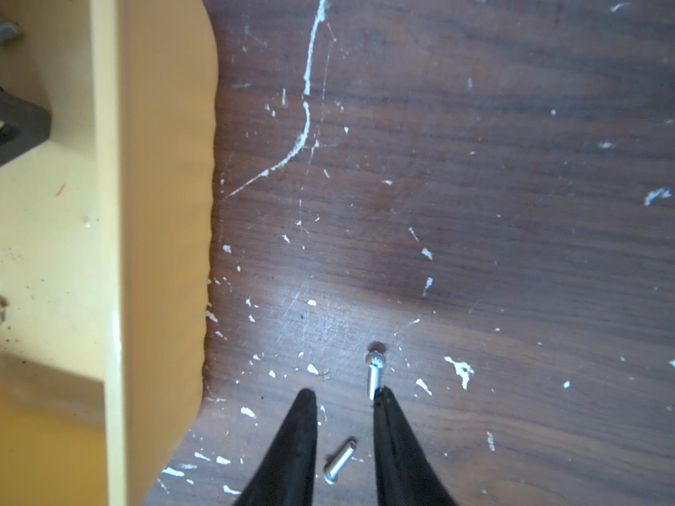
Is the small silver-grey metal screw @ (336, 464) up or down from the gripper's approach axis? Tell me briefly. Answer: The gripper should go down.
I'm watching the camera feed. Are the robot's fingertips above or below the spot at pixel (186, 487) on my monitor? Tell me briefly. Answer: The robot's fingertips appear above the spot at pixel (186, 487) in the picture.
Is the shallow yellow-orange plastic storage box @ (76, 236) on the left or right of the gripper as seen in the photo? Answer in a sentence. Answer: In the photo, the shallow yellow-orange plastic storage box @ (76, 236) is found to the left of the gripper.
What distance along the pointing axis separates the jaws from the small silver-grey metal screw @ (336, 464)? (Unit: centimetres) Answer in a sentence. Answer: The forward distance from the fingertips along the gripper's axis to the small silver-grey metal screw @ (336, 464) is 2.8 cm.
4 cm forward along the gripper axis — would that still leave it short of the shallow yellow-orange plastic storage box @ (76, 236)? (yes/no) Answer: Yes
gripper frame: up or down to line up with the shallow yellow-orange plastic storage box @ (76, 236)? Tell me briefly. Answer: Go up.
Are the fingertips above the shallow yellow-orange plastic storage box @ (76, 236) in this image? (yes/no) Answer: No.
